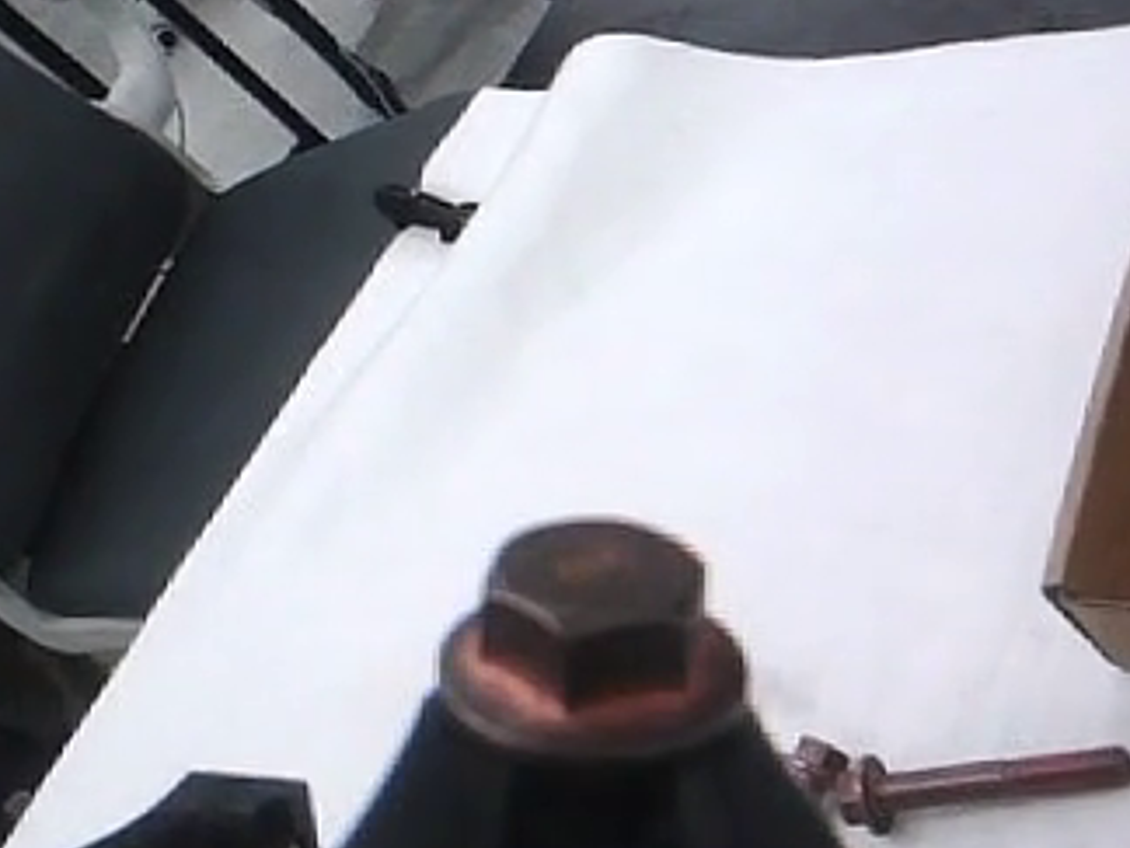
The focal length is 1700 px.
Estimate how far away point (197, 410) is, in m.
1.50
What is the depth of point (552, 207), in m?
0.70
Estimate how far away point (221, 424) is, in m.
1.46
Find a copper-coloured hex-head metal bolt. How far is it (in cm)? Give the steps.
Position in the image: (877, 793)
Opposite edges: (838, 795), (1120, 786)
Apparent size = sqrt((1120 - 838)^2 + (795 - 786)^2) = 282 px
Physical size: about 7.0 cm
Distance = focal length * physical size / apparent size = 1700 * 7.0 / 282 = 42.2 cm
